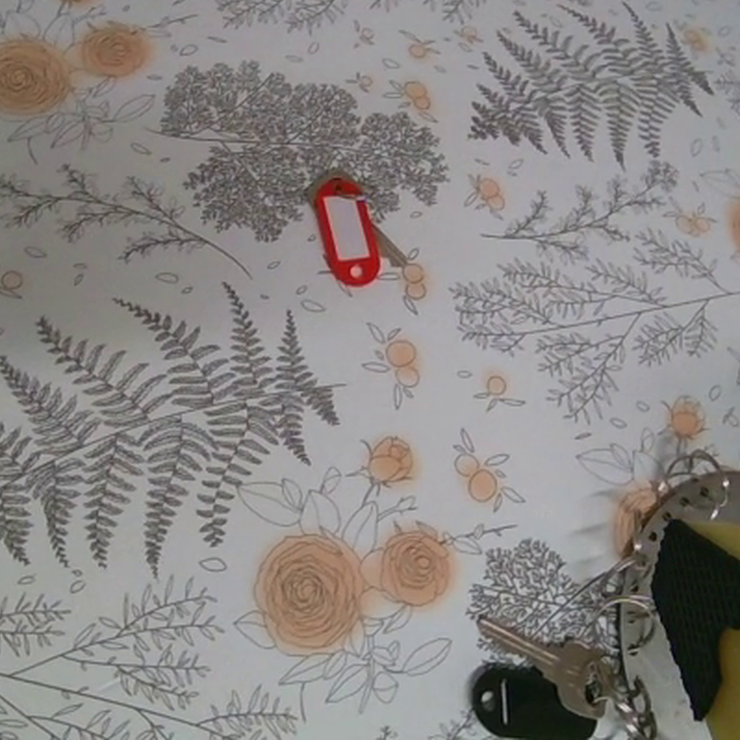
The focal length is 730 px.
does the gripper need to shift right to line up with the black tag near (x=514, y=698)
Yes or no? Yes.
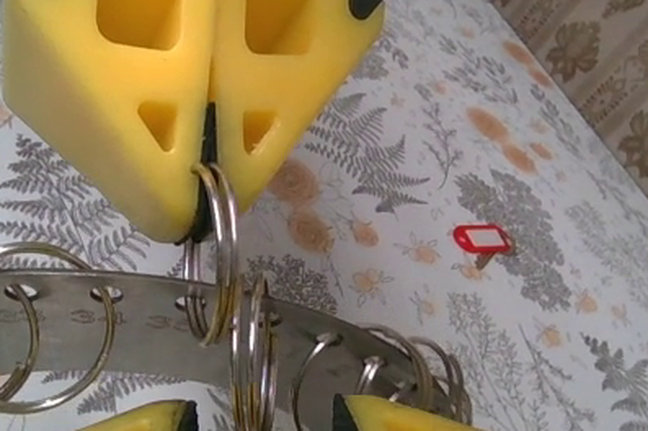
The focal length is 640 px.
does the gripper need to shift right to line up with the red-tagged key near (x=485, y=242)
Yes or no? Yes.
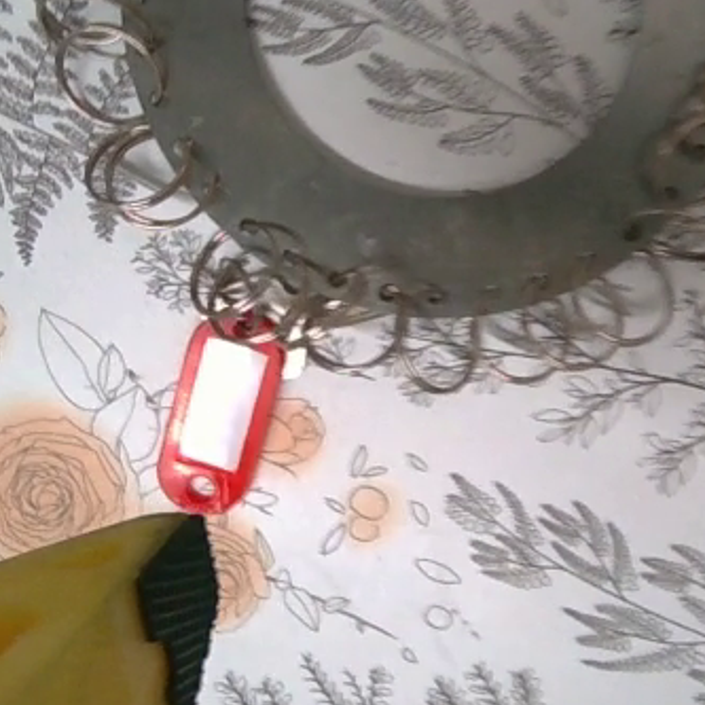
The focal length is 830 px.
does the gripper need to shift right to line up with the red-tagged key
Yes or no? No.
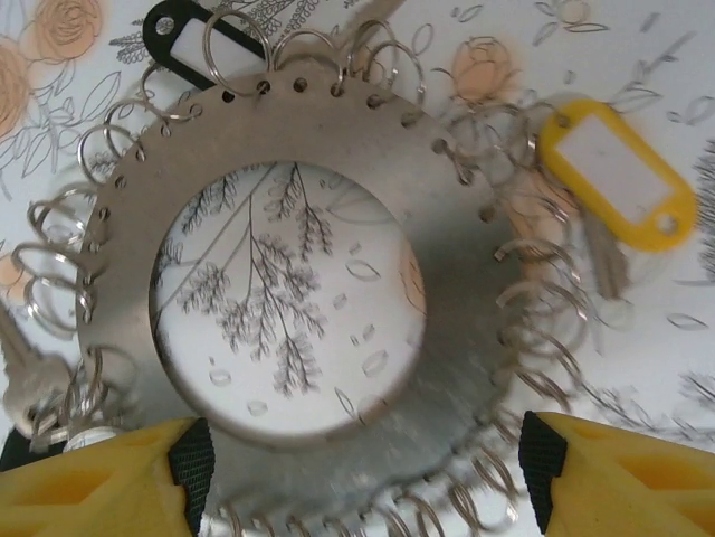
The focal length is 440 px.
does the gripper need to shift right to line up with the yellow tag
Yes or no? Yes.
